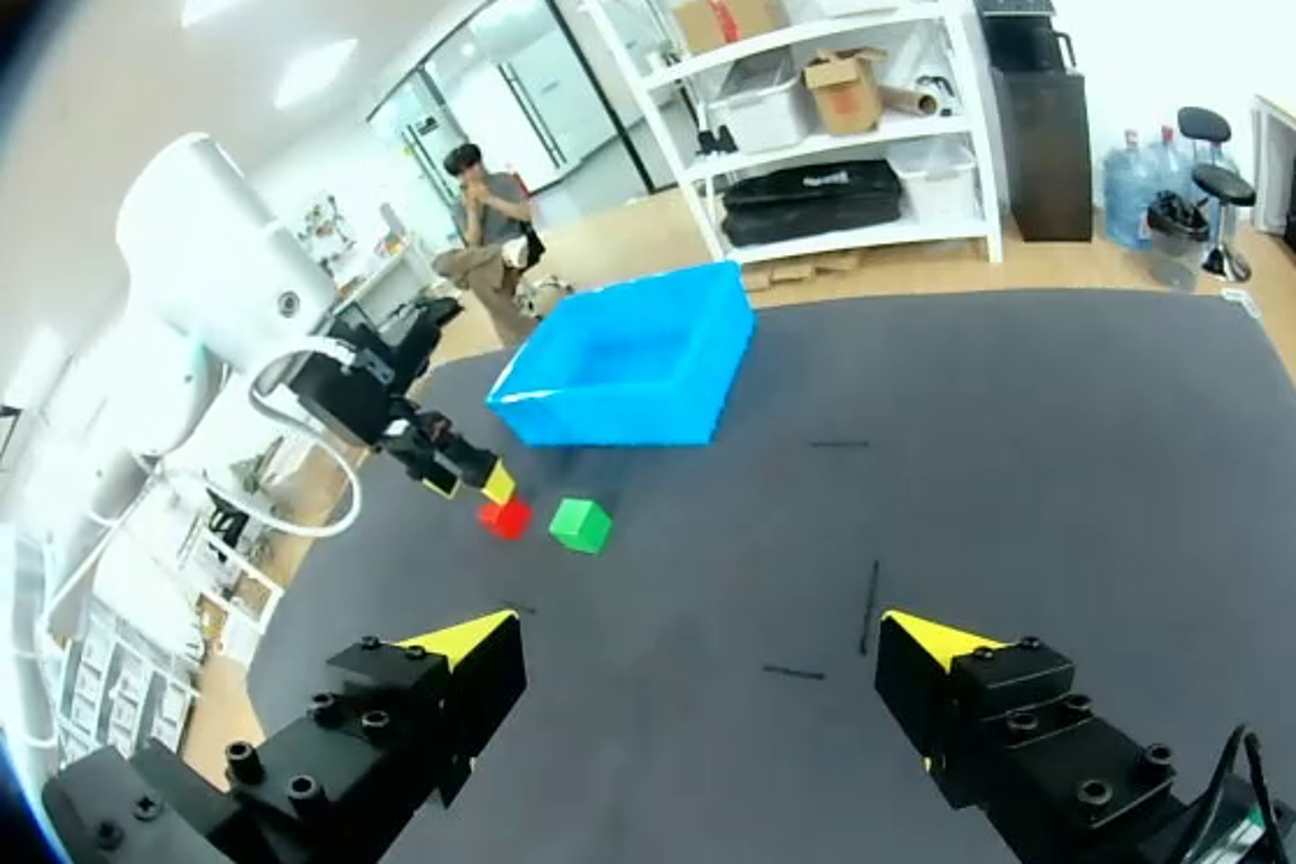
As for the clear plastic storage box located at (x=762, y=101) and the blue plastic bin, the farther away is the clear plastic storage box.
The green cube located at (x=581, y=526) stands 0.03 meters high.
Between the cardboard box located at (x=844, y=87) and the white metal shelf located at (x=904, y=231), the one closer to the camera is the cardboard box.
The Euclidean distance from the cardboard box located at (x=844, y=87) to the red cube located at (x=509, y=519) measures 1.53 meters.
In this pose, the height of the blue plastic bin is 0.08 meters.
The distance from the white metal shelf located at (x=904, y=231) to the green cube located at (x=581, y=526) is 1.70 meters.
